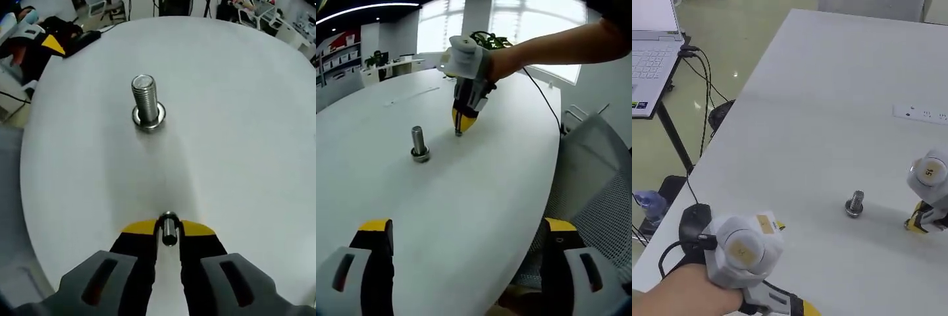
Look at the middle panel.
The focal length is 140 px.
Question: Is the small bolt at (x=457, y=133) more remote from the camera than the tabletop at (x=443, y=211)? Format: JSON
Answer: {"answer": true}

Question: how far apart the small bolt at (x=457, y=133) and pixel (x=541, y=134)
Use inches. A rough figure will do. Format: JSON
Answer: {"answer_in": 10}

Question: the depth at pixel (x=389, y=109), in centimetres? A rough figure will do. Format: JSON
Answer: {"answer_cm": 41}

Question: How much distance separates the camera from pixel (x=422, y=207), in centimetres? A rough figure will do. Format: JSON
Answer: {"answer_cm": 19}

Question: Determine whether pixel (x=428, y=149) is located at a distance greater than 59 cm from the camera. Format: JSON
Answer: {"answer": false}

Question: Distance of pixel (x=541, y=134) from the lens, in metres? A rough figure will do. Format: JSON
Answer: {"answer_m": 0.39}

